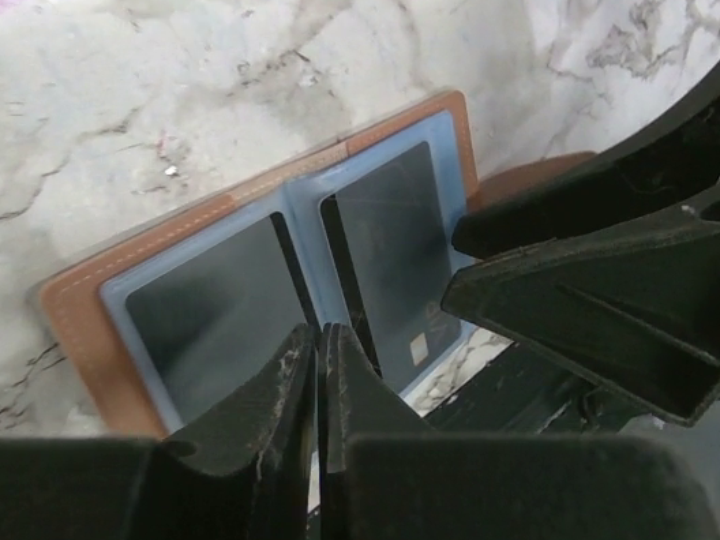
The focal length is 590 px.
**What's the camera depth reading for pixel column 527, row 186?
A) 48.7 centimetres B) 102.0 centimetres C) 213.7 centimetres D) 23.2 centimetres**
D)

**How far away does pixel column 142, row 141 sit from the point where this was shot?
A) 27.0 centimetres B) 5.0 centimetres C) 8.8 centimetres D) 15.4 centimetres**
D)

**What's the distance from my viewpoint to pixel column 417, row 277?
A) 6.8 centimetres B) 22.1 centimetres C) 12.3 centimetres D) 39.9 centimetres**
B)

